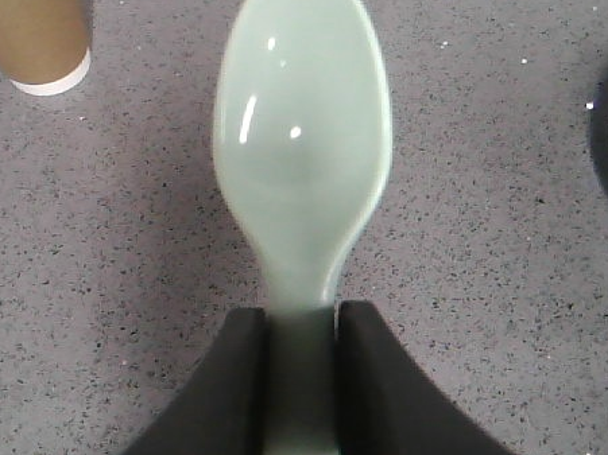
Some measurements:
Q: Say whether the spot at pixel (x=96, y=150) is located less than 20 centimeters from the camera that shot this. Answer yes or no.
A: No
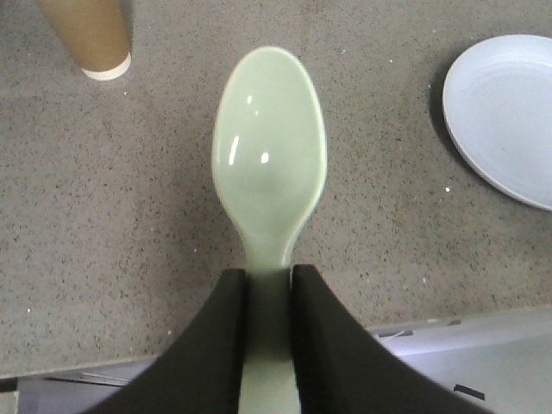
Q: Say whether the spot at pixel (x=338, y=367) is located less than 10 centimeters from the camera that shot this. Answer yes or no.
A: Yes
